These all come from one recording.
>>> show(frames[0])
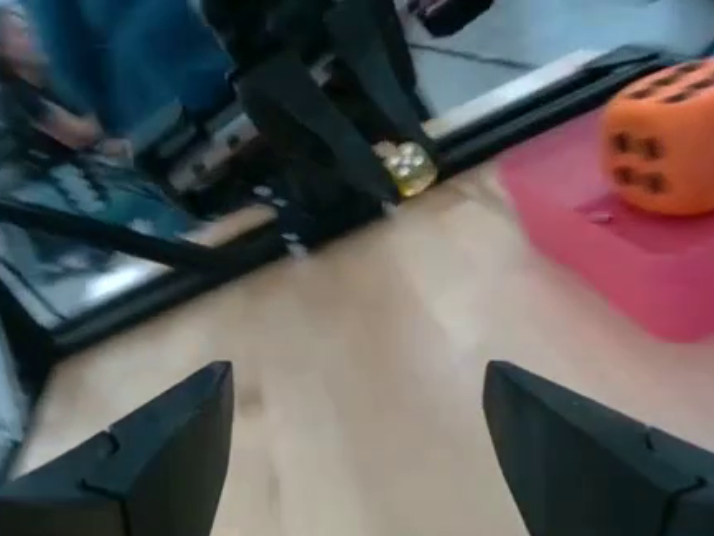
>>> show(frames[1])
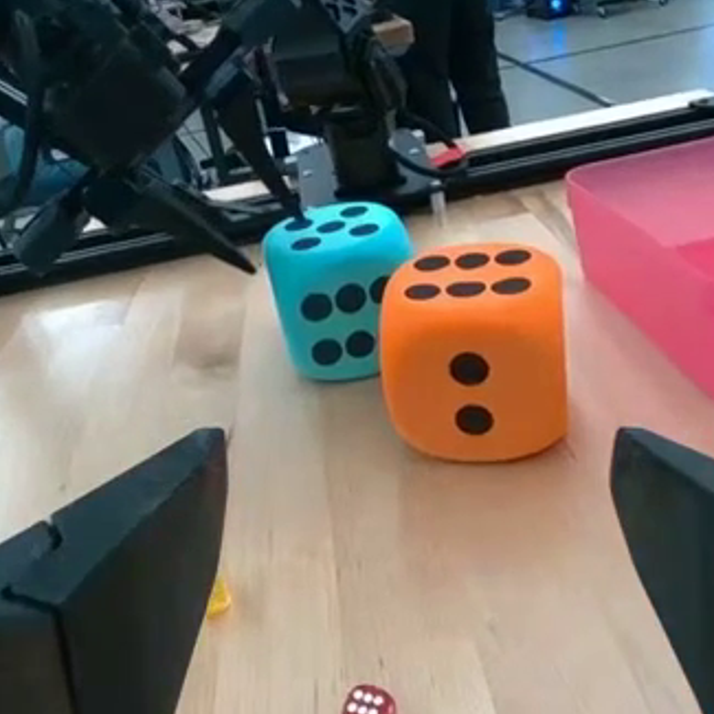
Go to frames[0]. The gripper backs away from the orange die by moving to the left.
